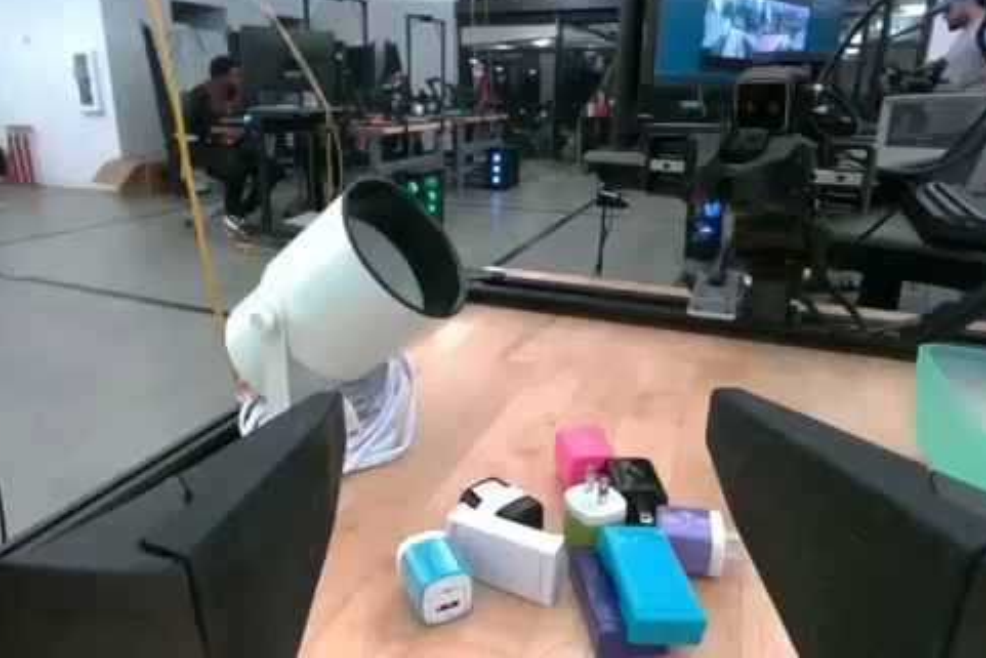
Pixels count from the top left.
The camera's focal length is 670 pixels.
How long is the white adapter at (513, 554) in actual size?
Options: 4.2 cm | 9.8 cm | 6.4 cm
6.4 cm

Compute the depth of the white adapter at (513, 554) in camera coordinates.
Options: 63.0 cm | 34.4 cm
34.4 cm

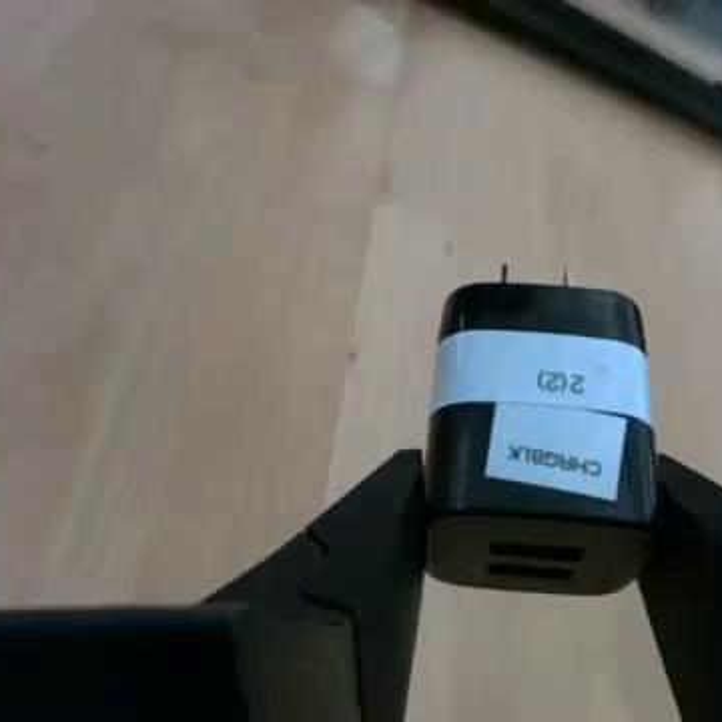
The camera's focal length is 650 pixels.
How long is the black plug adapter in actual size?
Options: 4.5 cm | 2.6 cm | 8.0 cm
4.5 cm

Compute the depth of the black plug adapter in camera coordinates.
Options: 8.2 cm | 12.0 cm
8.2 cm

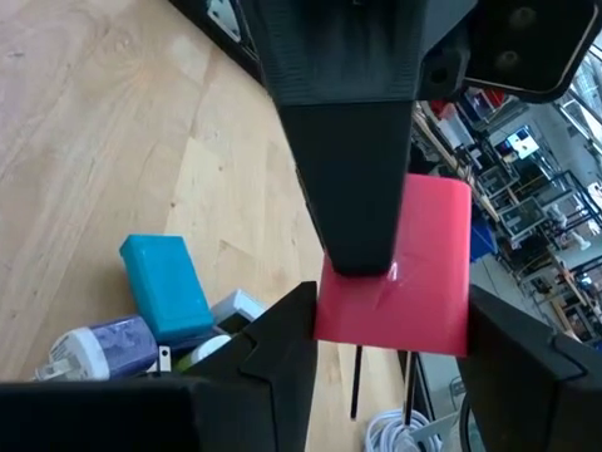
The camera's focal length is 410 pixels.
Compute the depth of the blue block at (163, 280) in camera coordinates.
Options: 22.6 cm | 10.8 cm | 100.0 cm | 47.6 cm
22.6 cm

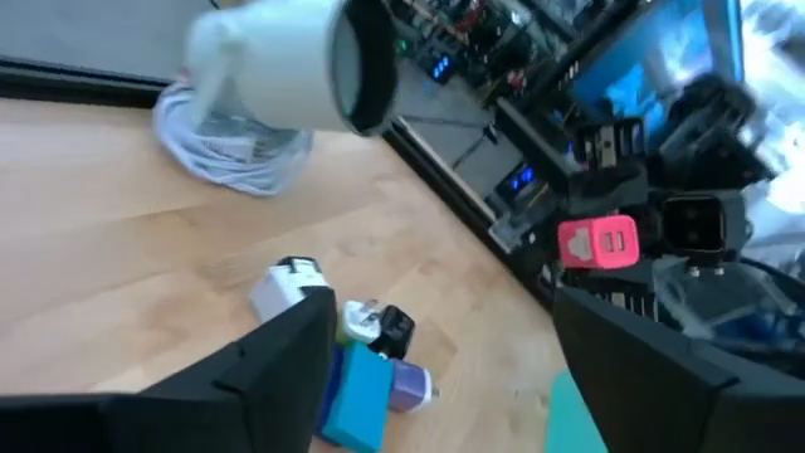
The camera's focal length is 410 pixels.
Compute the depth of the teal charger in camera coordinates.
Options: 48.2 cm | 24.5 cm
24.5 cm

